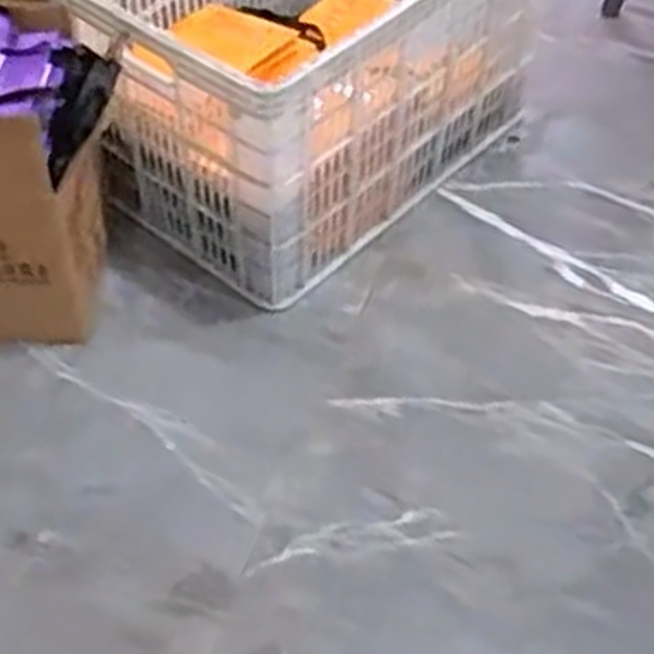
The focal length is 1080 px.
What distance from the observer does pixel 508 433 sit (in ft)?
4.83

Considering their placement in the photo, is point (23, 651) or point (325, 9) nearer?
point (23, 651)

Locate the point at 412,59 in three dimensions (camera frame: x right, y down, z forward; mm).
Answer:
(120, -377, 1524)

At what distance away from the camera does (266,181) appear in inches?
55.87

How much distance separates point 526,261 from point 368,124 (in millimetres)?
364

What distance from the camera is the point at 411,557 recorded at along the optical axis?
4.473 ft

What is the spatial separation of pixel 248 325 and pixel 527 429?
43.0 centimetres

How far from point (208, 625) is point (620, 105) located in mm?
1254

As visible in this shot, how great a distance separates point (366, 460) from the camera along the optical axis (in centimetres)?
145.5

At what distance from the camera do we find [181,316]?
1608 mm

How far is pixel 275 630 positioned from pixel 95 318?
564 mm

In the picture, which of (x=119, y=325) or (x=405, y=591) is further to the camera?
(x=119, y=325)

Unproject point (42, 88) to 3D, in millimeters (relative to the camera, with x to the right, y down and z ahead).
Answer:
(-346, -290, 1279)

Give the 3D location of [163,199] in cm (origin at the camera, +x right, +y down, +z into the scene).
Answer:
(-25.2, -19.6, 164.5)

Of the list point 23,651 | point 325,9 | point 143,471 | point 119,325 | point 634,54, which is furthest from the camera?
point 634,54

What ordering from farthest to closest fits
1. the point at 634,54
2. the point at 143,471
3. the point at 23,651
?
the point at 634,54 → the point at 143,471 → the point at 23,651

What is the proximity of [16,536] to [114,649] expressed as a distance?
7.98 inches

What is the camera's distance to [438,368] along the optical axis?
5.115 feet

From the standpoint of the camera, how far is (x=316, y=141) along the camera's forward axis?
1.44m

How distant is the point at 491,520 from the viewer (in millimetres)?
1387

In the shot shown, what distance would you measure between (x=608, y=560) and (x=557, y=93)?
0.99m

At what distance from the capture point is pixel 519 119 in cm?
194.7
